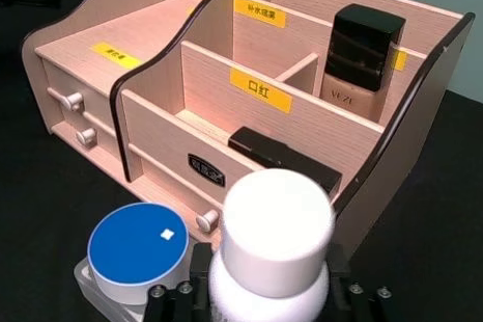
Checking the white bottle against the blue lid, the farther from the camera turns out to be the blue lid.
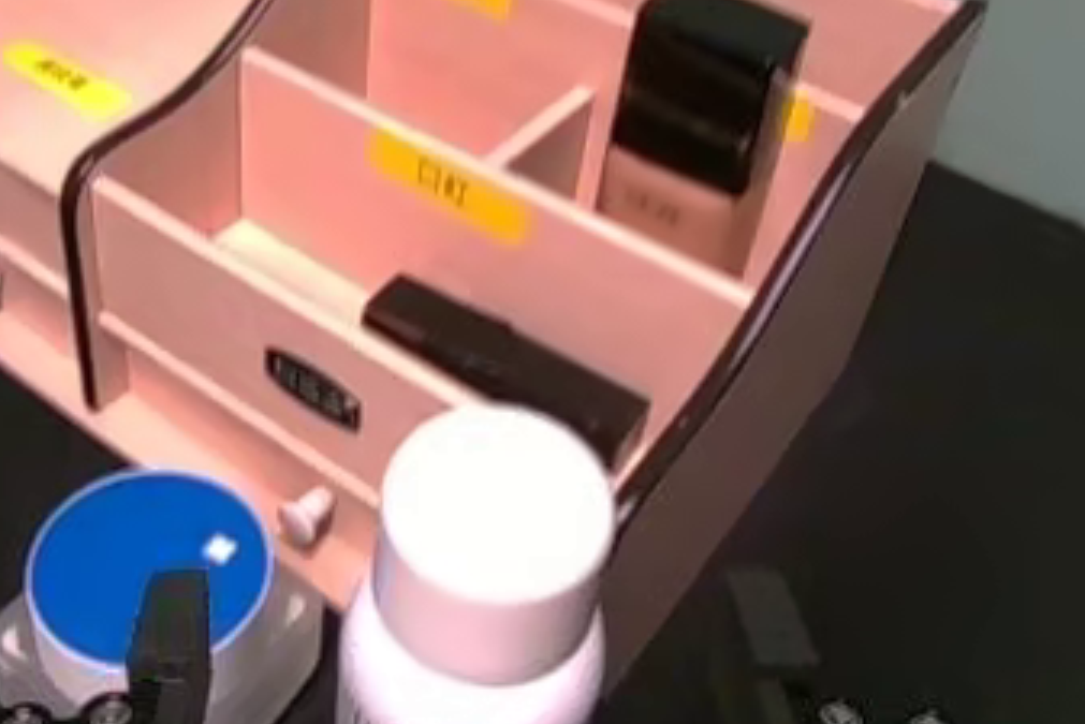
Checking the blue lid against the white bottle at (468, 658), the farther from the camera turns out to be the blue lid.
